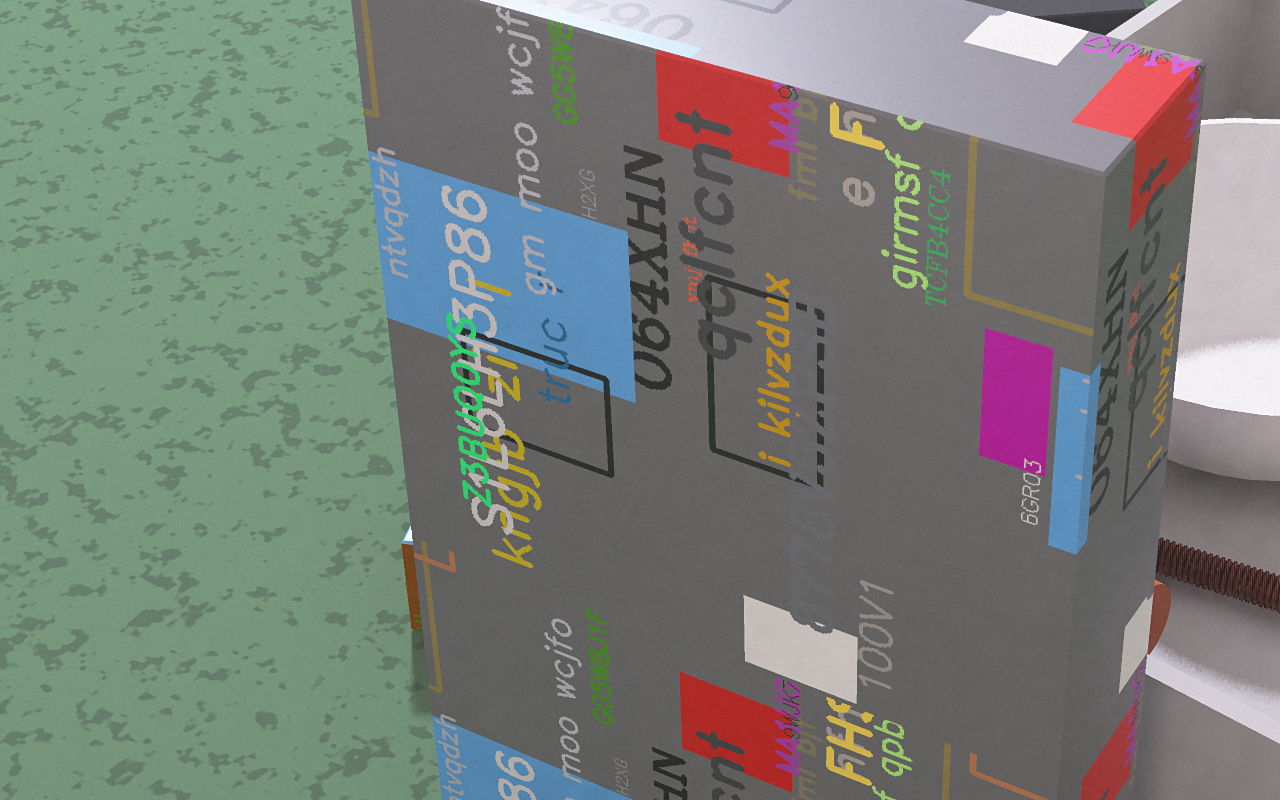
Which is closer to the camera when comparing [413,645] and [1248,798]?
[1248,798]

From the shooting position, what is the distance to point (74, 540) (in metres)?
0.91

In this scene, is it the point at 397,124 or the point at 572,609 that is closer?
the point at 397,124

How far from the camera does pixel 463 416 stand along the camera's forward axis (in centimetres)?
68.3

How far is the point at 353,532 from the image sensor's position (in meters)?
0.91

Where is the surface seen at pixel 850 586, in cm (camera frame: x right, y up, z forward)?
(5.0, -4.4, 64.0)

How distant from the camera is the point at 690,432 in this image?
0.64 metres

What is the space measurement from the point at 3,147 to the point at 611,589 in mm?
520

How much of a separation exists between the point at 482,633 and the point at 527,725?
3.1 cm

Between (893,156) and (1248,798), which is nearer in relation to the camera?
(893,156)

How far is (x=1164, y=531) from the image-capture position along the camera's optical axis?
0.89 m

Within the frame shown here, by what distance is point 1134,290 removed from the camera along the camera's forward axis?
1.887 feet

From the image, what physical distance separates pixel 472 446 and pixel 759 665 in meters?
0.09

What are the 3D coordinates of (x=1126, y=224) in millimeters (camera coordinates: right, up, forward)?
(100, 36, 557)

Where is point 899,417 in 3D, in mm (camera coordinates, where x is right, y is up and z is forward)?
(58, -4, 602)

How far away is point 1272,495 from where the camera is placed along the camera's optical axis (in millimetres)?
900

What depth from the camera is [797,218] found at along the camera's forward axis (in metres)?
0.59

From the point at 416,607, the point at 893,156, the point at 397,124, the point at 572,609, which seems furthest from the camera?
the point at 416,607

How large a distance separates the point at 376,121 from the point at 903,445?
0.15m

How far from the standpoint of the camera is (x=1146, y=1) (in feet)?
3.86

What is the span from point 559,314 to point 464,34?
7.3 cm

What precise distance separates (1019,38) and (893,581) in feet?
0.43

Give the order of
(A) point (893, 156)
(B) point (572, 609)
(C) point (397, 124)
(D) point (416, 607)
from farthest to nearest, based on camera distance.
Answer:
(D) point (416, 607)
(B) point (572, 609)
(C) point (397, 124)
(A) point (893, 156)
